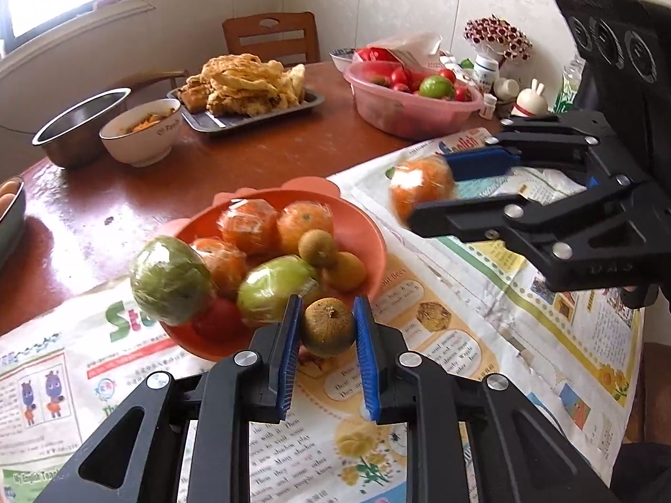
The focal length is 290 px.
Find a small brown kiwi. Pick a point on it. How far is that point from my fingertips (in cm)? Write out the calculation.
Where the fingertips would meet: at (326, 311), depth ≈ 13.1 cm
Small brown kiwi: at (327, 333), depth ≈ 10.4 cm
Forward = object depth - fingertip depth = 10.4 - 13.1 = -2.7 cm
Right of the fingertips ≈ 0.1 cm
Down from the fingertips ≈ 0.2 cm
Straight-line distance = sqrt(forward^2 + right^2 + down^2) = sqrt((-2.7)^2 + 0.1^2 + 0.2^2) = 2.7 cm
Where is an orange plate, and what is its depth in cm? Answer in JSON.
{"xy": [356, 234], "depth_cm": 20.9}
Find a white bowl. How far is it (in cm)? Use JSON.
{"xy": [143, 147], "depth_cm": 27.2}
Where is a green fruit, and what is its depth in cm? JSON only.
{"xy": [171, 282], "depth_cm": 12.0}
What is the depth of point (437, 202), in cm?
12.1
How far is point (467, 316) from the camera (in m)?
0.182
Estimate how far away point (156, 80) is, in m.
0.857
